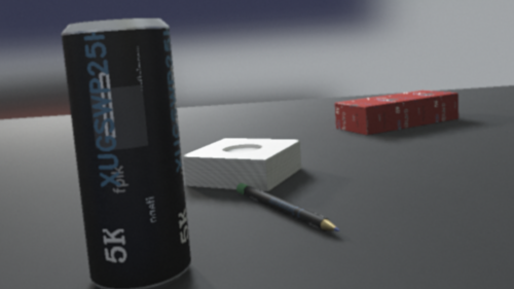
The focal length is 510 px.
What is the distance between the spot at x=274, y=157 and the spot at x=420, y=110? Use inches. 11.2
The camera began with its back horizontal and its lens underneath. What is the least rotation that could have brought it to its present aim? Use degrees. 78
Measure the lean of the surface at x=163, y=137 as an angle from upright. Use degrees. 0
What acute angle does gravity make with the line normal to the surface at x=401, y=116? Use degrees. 90
